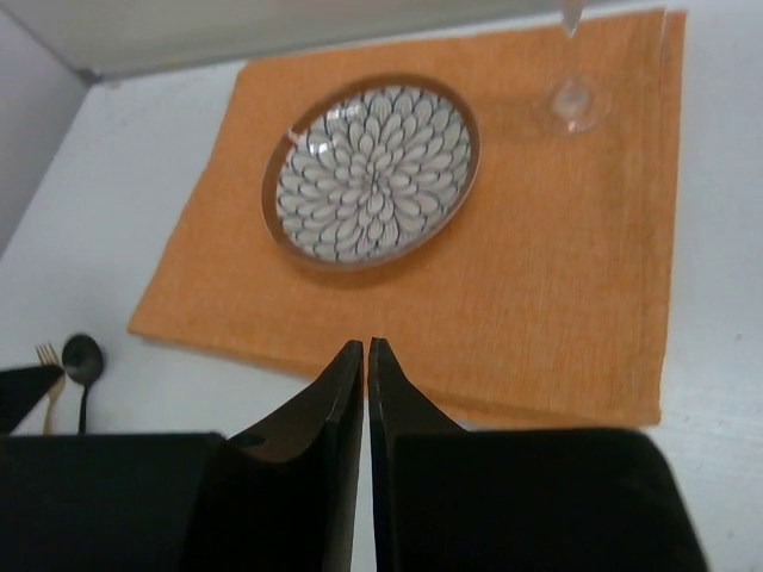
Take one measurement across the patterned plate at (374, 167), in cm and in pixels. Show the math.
Real span: about 20.0 cm
Opposite edges: (270, 232), (471, 114)
Span in the image = sqrt((471 - 270)^2 + (232 - 114)^2) = 233 px
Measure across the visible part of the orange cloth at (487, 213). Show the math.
Real span: about 44.5 cm
Opposite edges: (190, 198), (672, 223)
Span in the image = sqrt((672 - 190)^2 + (223 - 198)^2) = 483 px
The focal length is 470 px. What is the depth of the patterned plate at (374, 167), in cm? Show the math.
Depth = focal length * real span / span in the image = 470 * 20.0 / 233 = 40.3 cm
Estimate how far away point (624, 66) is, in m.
0.387
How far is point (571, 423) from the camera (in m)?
0.296
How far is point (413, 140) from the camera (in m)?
0.437
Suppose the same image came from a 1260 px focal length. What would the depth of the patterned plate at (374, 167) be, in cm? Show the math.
Depth = focal length * real span / span in the image = 1260 * 20.0 / 233 = 108.2 cm
